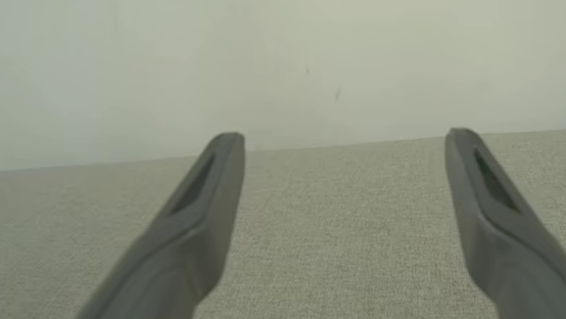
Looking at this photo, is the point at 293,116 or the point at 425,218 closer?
the point at 425,218

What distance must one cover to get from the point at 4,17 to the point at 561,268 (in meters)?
0.791

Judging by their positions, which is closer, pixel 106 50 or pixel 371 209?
pixel 371 209

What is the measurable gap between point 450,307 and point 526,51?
0.398 metres

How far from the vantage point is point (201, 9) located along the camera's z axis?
63.6 centimetres

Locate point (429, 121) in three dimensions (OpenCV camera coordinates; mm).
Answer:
(185, -49, 613)

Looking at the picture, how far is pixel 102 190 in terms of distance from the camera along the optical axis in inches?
19.60

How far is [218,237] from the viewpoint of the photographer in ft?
0.315

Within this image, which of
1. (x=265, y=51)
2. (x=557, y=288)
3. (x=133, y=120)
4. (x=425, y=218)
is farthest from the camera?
(x=133, y=120)

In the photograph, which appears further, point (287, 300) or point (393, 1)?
point (393, 1)

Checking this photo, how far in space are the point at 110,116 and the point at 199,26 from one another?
192mm

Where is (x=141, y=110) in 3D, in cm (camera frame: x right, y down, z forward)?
(-18.8, -6.8, 72.0)

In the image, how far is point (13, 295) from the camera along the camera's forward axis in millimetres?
366

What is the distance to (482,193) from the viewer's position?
0.088 meters

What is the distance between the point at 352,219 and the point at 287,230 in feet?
0.155

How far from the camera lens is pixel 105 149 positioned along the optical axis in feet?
2.503

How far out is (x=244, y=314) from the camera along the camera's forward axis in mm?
300

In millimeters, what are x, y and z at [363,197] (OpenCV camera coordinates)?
(62, 29, 383)

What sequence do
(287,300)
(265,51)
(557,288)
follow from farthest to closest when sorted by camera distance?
(265,51) → (287,300) → (557,288)

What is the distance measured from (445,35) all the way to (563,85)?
15.3 centimetres

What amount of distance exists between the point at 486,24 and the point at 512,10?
32mm

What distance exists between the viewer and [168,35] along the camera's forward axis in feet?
2.175

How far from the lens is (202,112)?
0.696 meters
